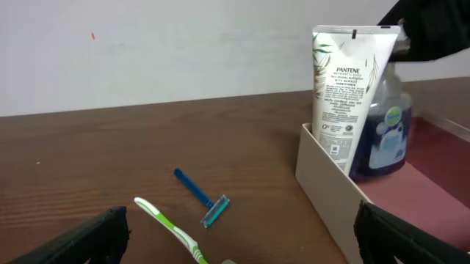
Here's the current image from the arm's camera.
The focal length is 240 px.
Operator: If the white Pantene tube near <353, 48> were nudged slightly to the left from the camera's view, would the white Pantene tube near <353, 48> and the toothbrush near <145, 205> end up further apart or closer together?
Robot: Closer together.
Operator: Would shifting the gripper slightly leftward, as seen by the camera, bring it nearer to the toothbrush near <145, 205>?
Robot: Yes.
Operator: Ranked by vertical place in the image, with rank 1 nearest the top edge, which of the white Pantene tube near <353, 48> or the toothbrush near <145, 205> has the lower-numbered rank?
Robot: The white Pantene tube.
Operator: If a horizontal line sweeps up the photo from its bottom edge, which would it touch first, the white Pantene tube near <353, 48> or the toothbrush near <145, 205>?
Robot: The toothbrush.
